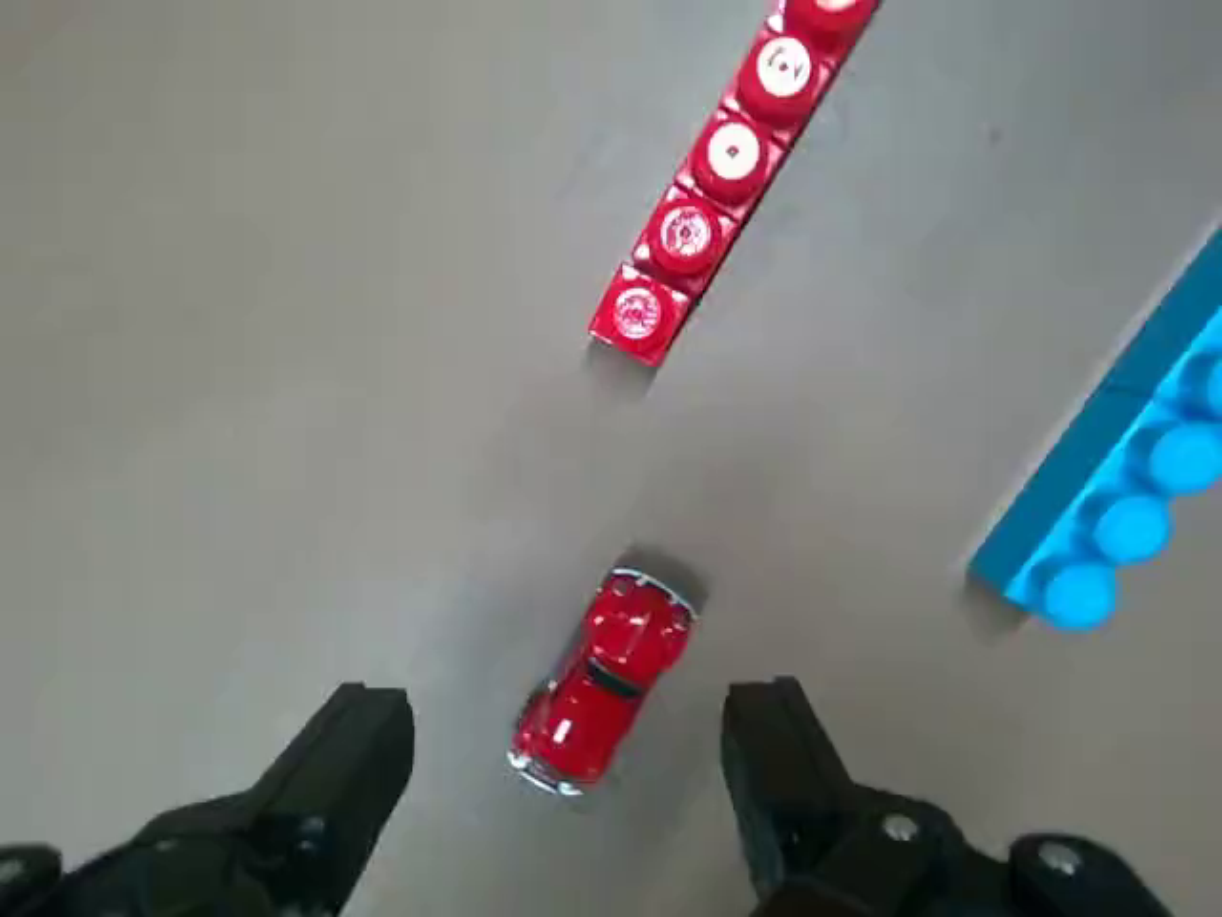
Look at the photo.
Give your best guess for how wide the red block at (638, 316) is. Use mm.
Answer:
roughly 30 mm
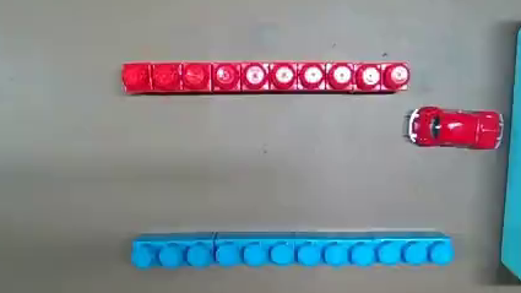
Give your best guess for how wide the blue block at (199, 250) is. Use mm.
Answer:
roughly 37 mm
